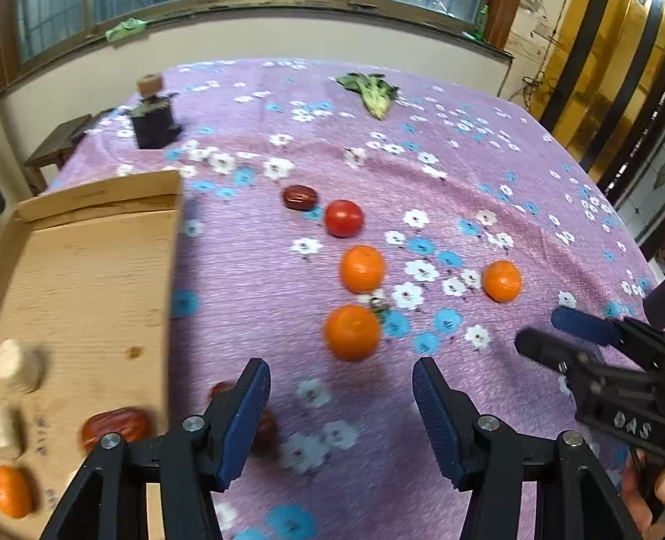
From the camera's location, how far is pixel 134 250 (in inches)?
8.19

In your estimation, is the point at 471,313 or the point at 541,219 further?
the point at 541,219

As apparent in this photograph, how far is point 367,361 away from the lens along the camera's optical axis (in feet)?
0.597

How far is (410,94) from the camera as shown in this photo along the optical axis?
1.618 feet

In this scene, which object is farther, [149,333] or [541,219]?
[541,219]

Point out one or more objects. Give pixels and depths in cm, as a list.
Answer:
- cardboard box [85, 278]: 18.3 cm
- dark red date [300, 197]: 24.7 cm
- red tomato [344, 217]: 22.9 cm
- leafy green vegetable [371, 92]: 41.5 cm

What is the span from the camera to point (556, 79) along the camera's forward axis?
96.2 centimetres

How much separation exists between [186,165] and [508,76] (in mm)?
1543

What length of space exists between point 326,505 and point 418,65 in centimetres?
146.8

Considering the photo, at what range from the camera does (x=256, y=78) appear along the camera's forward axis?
18.44 inches

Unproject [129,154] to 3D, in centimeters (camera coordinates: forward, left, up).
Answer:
(28.9, 24.6, 14.3)

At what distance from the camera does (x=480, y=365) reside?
186 millimetres

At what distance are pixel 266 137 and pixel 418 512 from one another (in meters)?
0.351

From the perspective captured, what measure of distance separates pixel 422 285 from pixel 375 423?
111 mm

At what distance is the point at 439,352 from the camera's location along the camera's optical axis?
0.189m

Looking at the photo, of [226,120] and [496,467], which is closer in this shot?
[496,467]

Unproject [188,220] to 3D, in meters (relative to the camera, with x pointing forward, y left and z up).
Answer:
(0.239, 0.124, 0.044)

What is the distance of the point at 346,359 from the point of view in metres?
0.174
